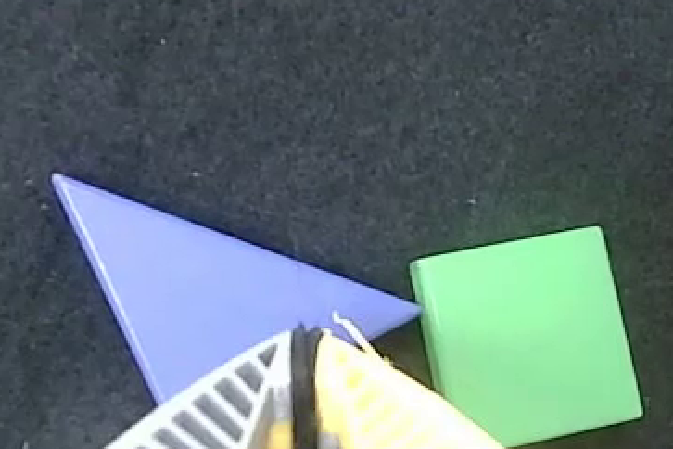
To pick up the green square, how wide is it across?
3.5 cm
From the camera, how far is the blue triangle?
14.0 cm
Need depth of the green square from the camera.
14.7 cm
